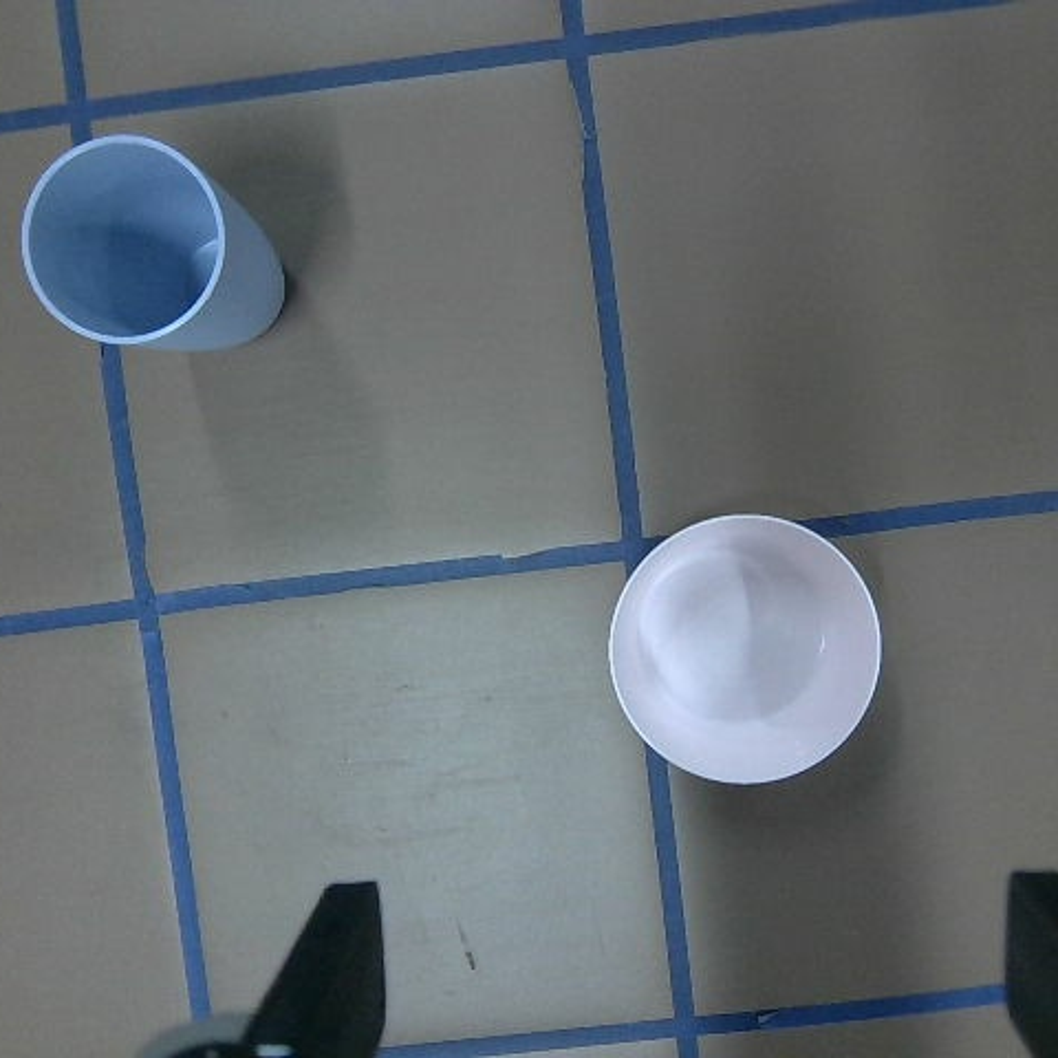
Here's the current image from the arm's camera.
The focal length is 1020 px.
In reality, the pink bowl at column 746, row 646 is 12 cm wide.
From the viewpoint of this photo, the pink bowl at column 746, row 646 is 49 cm away.
